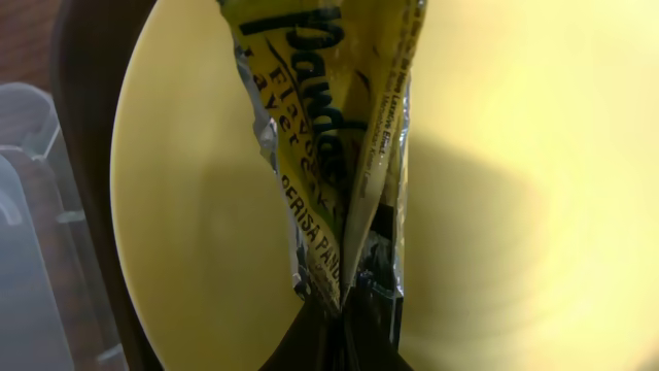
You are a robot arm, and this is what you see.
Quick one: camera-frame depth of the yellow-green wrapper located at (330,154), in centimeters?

9

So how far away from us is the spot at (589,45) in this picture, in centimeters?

10

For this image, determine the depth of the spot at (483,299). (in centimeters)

10

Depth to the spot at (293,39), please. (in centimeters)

9

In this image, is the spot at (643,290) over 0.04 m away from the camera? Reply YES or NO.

YES

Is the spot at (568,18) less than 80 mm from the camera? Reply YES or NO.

NO

